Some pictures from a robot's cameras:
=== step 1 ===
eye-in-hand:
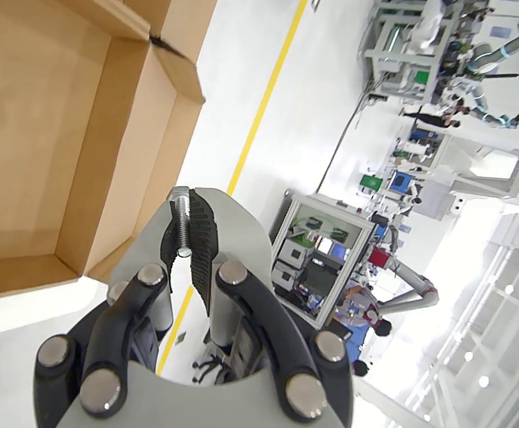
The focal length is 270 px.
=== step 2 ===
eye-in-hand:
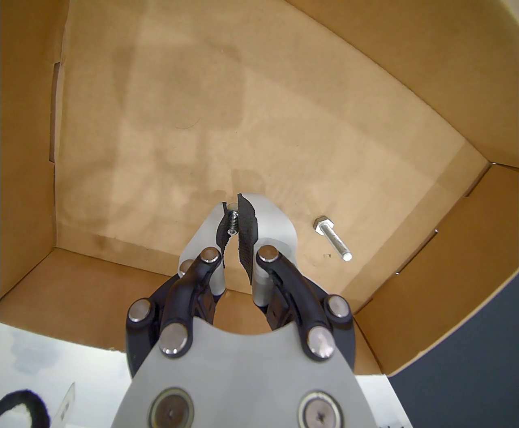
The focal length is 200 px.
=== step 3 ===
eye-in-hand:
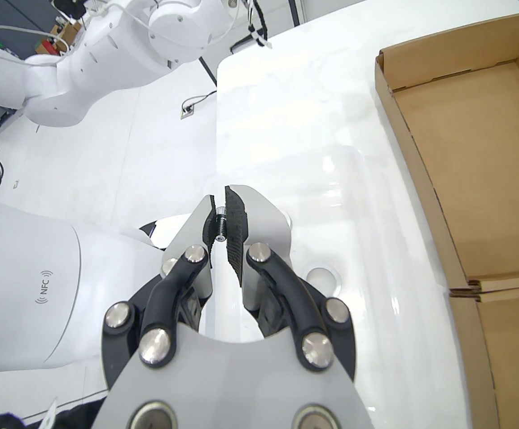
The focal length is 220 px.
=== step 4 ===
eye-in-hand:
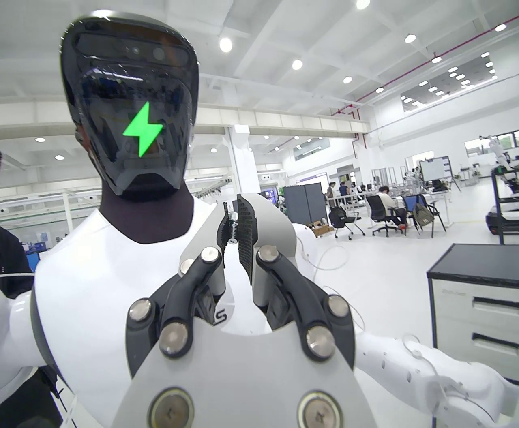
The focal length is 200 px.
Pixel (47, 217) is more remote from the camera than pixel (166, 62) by 4.41 metres.
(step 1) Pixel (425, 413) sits 6.64 metres from the camera.
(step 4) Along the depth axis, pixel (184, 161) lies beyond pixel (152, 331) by 0.23 metres.
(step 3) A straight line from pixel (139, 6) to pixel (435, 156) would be 0.43 metres long.
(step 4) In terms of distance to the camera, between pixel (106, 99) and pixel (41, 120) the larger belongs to pixel (41, 120).
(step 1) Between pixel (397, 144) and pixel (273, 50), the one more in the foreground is pixel (273, 50).
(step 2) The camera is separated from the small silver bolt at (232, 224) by 0.12 metres.
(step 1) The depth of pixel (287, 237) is 3.04 metres.
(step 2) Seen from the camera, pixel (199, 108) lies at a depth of 0.11 metres.
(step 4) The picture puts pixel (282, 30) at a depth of 3.36 metres.
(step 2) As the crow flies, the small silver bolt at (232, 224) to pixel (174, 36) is 0.11 metres.
